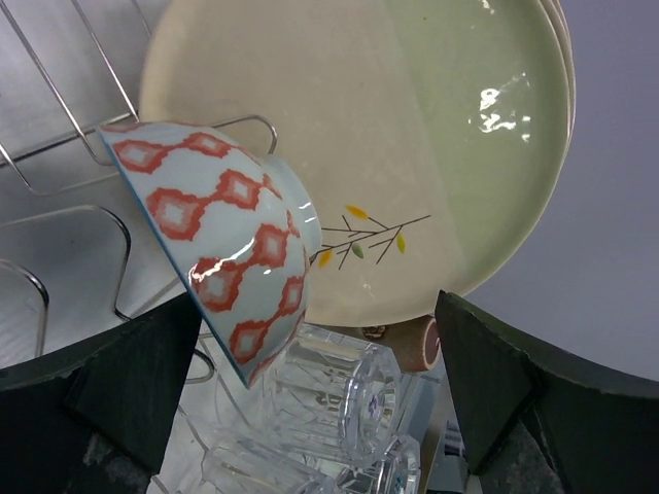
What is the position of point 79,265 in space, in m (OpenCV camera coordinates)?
(-0.126, 0.007, 0.196)

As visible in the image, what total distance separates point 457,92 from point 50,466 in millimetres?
187

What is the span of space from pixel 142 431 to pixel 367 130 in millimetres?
146

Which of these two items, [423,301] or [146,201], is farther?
[423,301]

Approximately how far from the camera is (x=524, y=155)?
0.631ft

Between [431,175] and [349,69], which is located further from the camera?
[431,175]

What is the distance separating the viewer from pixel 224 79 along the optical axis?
0.171 meters

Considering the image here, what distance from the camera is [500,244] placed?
0.697 ft

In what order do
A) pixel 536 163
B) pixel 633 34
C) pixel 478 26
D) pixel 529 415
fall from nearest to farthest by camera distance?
pixel 529 415 → pixel 478 26 → pixel 536 163 → pixel 633 34

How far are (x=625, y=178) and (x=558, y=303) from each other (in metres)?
0.192

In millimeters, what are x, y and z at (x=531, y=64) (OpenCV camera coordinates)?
(88, -84, 179)

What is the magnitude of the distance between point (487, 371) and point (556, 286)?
503 millimetres

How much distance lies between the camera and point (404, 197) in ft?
0.666

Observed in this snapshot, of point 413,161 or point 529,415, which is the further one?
point 413,161

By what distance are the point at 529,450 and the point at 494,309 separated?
554mm

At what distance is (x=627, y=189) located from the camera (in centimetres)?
42.9

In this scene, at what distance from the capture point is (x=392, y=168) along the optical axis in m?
0.195

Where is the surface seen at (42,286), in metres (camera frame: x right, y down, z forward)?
(-0.134, 0.017, 0.181)

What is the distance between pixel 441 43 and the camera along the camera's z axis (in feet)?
0.553

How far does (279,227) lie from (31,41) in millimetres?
158

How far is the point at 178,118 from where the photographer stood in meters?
0.184

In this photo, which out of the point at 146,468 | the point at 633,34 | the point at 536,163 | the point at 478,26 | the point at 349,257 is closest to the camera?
the point at 146,468

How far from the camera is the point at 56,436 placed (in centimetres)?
7.3
